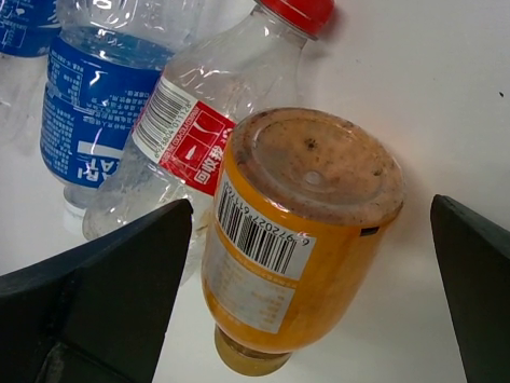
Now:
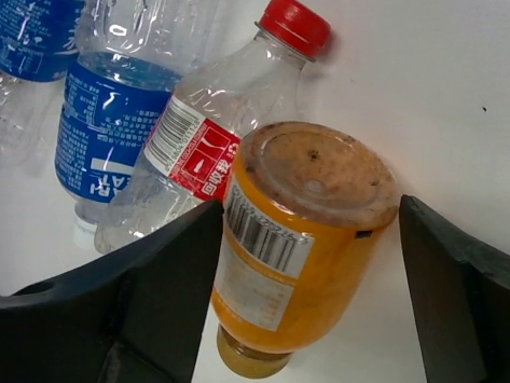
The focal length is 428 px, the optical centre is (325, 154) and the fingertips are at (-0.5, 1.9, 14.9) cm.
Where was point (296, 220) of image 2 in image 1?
[294, 218]
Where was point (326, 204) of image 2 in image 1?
[326, 199]
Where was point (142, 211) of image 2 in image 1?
[131, 199]
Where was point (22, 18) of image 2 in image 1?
out of view
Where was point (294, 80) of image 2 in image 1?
[295, 59]
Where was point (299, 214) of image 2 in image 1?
[298, 212]
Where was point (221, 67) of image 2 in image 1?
[215, 45]
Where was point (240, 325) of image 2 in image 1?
[238, 327]
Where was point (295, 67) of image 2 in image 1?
[296, 45]
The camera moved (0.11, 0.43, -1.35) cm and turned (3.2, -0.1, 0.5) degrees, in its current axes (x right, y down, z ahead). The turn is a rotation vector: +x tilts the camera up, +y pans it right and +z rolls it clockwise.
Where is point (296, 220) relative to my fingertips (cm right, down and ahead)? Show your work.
In image 1: (294, 218)
Lens distortion: small
Corrected for the turn = (294, 218) rotated by (-3.2, 0.1, -0.5) degrees = (295, 243)
Parallax in y = 243 - 220 = 23 px
Pixels from centre = 243 - 154 = 89 px
Depth = (focal length × move down - pixels from centre × move ahead) / parallax = (428 × 0.43 - 89 × (-1.35)) / 23 = (184.04 - (-120.15)) / 23 = 304.19 / 23 = 13.2 cm
Right of the camera = (x - centre x) × depth / focal length = (296 - 325) × 13.2 / 428 = -0.9 cm
Down from the camera = (y - centre y) × depth / focal length = (220 - 154) × 13.2 / 428 = 2.0 cm
From the fingertips = (right, down, depth) - fingertips = (-0.9, 2.0, 13.2) - (-0.5, 1.9, 14.9) = (-0.4, 0.1, -1.7) cm
Between the fingers? maybe
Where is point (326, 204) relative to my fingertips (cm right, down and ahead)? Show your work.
In image 1: (326, 199)
Lens distortion: small
Corrected for the turn = (326, 199) rotated by (-3.2, 0.1, -0.5) degrees = (327, 223)
Parallax in y = 223 - 204 = 19 px
Pixels from centre = 223 - 154 = 69 px
Depth = (focal length × move down - pixels from centre × move ahead) / parallax = (428 × 0.43 - 69 × (-1.35)) / 19 = (184.04 - (-93.15)) / 19 = 277.19 / 19 = 14.6 cm
Right of the camera = (x - centre x) × depth / focal length = (326 - 325) × 14.6 / 428 = 0.0 cm
Down from the camera = (y - centre y) × depth / focal length = (204 - 154) × 14.6 / 428 = 1.7 cm
From the fingertips = (right, down, depth) - fingertips = (0.0, 1.7, 14.6) - (-0.5, 1.9, 14.9) = (0.5, -0.2, -0.3) cm
Between the fingers? yes
